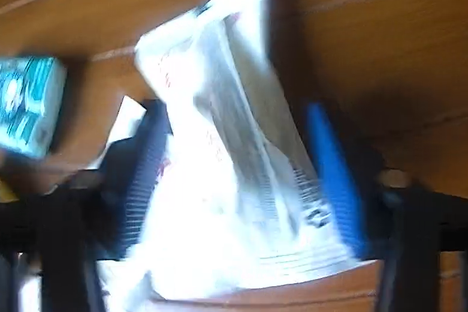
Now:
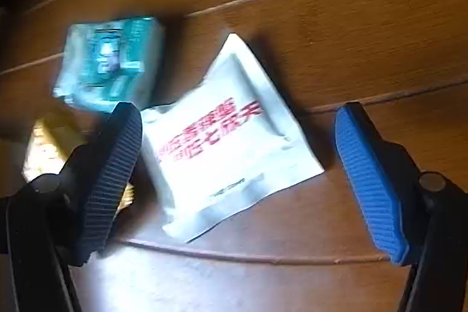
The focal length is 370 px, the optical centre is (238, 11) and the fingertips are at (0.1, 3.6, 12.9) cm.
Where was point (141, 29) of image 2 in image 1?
[44, 70]
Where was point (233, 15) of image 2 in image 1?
[130, 62]
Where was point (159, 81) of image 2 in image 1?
[59, 124]
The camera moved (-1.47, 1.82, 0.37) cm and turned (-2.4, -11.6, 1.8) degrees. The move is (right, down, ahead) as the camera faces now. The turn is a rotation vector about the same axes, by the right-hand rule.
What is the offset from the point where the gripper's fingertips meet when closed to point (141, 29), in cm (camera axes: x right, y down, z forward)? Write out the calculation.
In image 1: (44, 70)
Lens distortion: too large to triangulate
Depth by eye ≈ 19.5 cm
Right of the camera ≈ -5.3 cm
Down from the camera ≈ 1.0 cm
From the fingertips = (right, down, depth) - fingertips = (-5.3, 1.0, 19.5) - (0.1, 3.6, 12.9) = (-5.4, -2.6, 6.6) cm
Would the fingertips close on that exact spot? no
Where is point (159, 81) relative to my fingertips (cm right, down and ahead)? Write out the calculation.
In image 1: (59, 124)
Lens distortion: too large to triangulate
Depth by eye ≈ 19.8 cm
Right of the camera ≈ -4.4 cm
Down from the camera ≈ 3.9 cm
From the fingertips = (right, down, depth) - fingertips = (-4.4, 3.9, 19.8) - (0.1, 3.6, 12.9) = (-4.5, 0.3, 6.9) cm
Would the fingertips close on that exact spot? no
